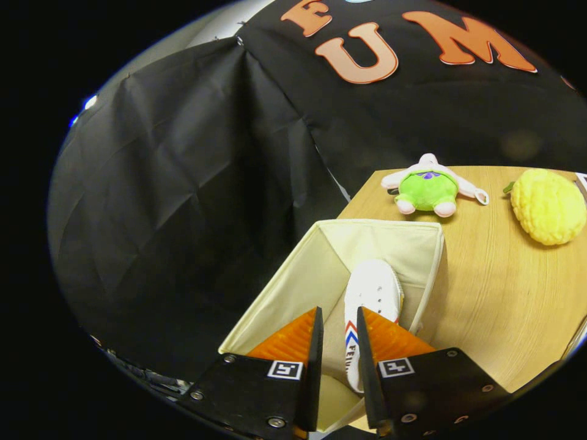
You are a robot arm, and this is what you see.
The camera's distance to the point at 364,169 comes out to 87 cm.
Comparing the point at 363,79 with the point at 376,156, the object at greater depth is the point at 376,156.
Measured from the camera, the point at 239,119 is 76 cm away.
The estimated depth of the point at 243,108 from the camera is 76 cm.
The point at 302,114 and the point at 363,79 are 38 cm apart.
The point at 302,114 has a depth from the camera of 86 cm.
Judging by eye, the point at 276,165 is 88 cm from the camera.
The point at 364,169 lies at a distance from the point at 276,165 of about 40 cm.
